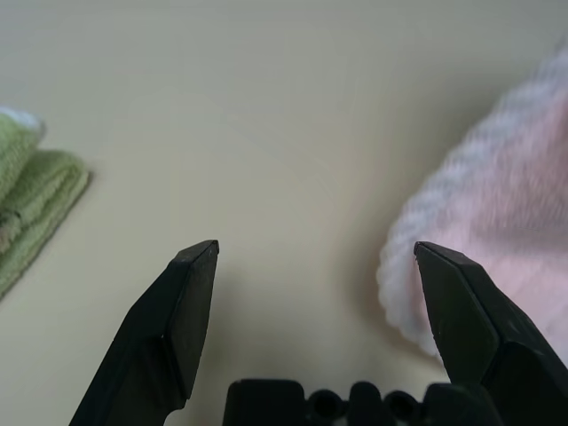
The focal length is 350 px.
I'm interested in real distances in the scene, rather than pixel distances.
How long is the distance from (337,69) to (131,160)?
198 millimetres

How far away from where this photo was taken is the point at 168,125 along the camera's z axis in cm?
24.3

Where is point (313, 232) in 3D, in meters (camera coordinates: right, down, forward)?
(0.017, 0.010, 0.202)

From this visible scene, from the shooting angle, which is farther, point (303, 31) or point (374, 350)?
point (303, 31)

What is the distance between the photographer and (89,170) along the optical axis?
8.29 inches

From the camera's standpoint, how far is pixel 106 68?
0.276 meters

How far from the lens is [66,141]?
0.223 metres

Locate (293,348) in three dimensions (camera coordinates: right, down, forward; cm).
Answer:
(0.4, 6.1, 16.1)

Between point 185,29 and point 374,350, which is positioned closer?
point 374,350

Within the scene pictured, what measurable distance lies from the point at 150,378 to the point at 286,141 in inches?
7.67

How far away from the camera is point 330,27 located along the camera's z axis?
1.198ft

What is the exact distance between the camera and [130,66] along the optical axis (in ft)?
0.922

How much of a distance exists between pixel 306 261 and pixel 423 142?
14.5cm

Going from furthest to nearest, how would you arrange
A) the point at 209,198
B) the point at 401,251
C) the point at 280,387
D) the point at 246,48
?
the point at 246,48 → the point at 209,198 → the point at 401,251 → the point at 280,387

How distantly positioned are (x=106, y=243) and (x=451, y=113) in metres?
0.278

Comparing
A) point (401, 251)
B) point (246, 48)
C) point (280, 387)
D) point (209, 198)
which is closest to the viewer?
point (280, 387)

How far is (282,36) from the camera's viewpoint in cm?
34.1

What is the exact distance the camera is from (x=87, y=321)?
0.520 ft

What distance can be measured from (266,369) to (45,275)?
4.55 inches

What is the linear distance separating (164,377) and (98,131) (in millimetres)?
202

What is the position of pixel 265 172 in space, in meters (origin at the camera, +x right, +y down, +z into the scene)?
(-0.011, -0.028, 0.227)

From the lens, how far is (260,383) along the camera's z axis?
0.062 m

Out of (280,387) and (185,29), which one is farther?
(185,29)
